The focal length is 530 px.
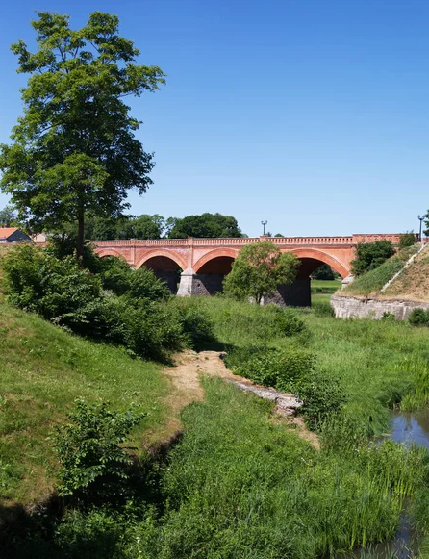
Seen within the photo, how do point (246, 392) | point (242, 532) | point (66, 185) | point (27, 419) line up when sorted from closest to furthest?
point (242, 532) → point (27, 419) → point (246, 392) → point (66, 185)

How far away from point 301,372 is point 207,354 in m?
3.57

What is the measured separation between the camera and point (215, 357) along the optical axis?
1567cm

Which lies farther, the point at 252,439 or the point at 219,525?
the point at 252,439

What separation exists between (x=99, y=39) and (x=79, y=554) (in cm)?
1646

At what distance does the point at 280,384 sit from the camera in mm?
12848

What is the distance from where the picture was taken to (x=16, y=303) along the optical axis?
43.0ft

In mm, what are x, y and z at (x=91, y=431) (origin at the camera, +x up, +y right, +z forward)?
(-2069, -1669, 7162)

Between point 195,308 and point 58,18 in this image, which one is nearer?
point 58,18

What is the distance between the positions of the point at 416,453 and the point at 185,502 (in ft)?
15.0

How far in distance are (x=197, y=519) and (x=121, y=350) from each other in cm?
706

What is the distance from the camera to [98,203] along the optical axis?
17.7 meters

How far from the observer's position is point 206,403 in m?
11.0

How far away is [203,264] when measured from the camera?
45418 millimetres

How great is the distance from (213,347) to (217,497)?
10813 mm

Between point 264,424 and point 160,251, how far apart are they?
1548 inches

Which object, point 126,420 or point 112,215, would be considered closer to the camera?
point 126,420

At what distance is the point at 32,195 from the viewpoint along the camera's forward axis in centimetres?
1724

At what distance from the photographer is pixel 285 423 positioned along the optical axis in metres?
10.6

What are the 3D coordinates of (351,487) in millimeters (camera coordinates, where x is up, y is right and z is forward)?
(-3092, 2040, 7808)

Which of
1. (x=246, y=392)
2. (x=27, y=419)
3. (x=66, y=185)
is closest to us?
(x=27, y=419)

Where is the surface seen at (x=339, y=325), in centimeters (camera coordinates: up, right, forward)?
(-216, 583, 2460)

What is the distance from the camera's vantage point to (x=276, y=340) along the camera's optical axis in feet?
68.8
